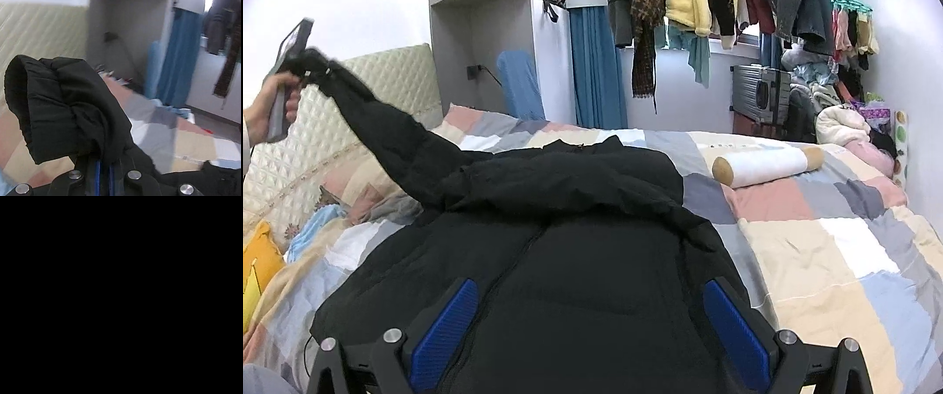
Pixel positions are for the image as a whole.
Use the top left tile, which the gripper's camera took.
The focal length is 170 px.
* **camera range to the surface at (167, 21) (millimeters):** 1259
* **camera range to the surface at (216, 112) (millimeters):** 2110
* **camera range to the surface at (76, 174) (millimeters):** 74
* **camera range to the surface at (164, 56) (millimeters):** 1816
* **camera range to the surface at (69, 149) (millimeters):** 93
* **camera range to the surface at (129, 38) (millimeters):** 1284
